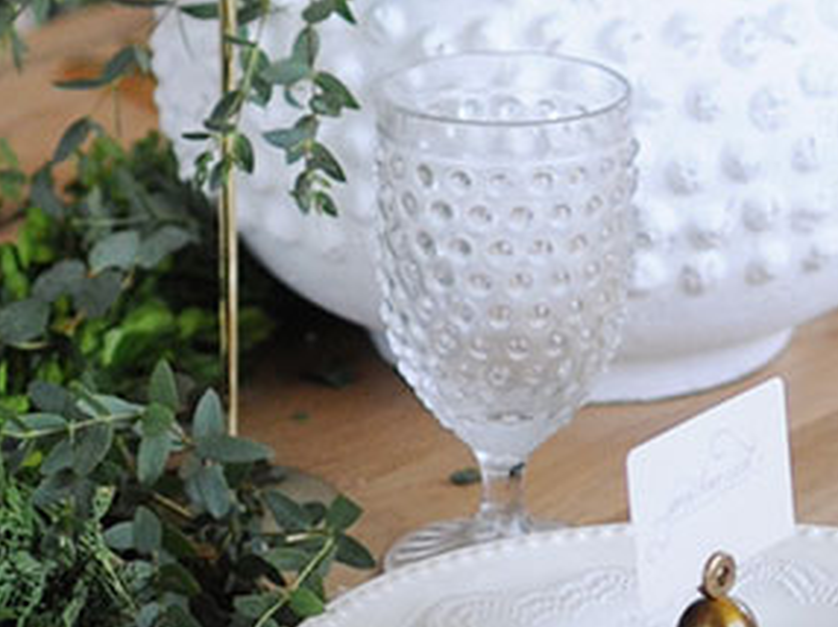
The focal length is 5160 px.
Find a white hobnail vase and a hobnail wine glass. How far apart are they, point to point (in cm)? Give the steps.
White hobnail vase: at (704, 30), depth ≈ 181.1 cm
Hobnail wine glass: at (502, 250), depth ≈ 164.0 cm
Difference across the image ≈ 9.7 cm
Depth difference = 181.1 − 164.0 = 17.1 cm
Straight-line distance = √(difference across the image² + depth difference²) = √(9.7² + 17.1²) = 19.7 cm
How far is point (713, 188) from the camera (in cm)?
180.9
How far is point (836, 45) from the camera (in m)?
1.825
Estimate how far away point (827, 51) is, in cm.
182.3
